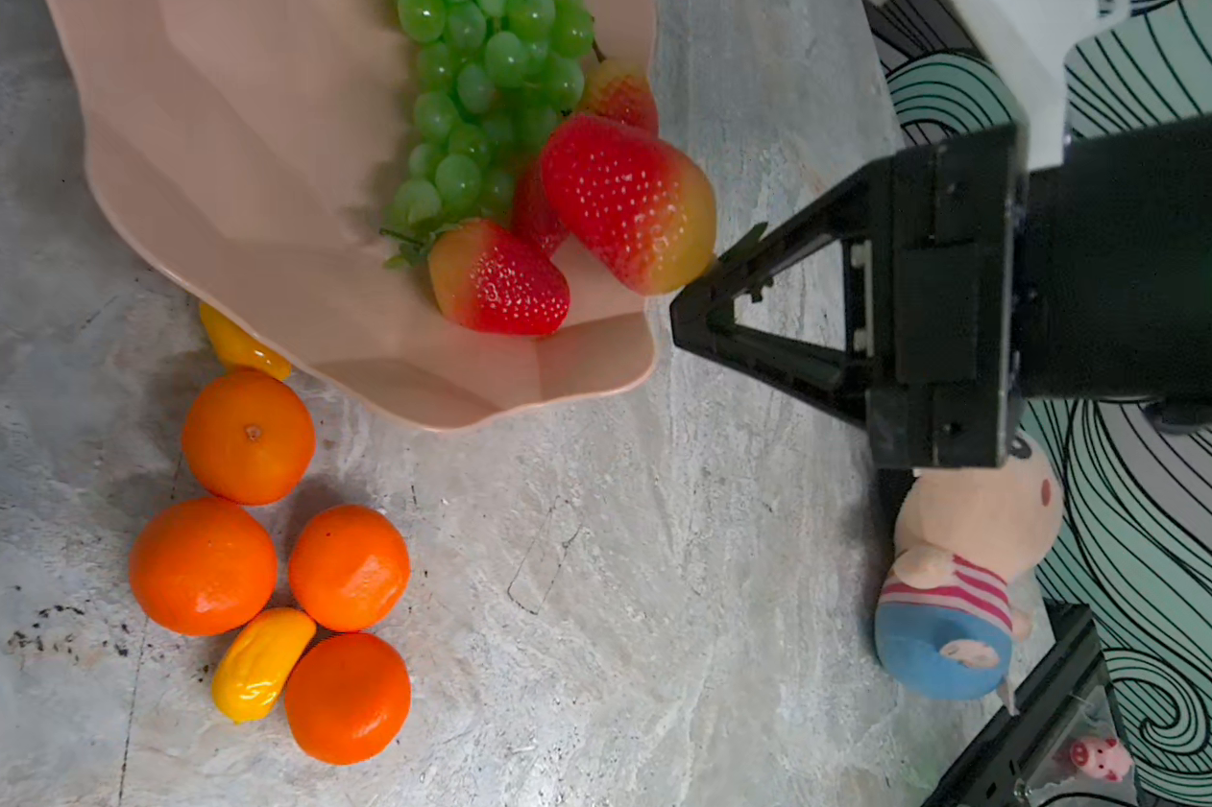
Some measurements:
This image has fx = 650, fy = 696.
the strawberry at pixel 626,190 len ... 2.4 inches
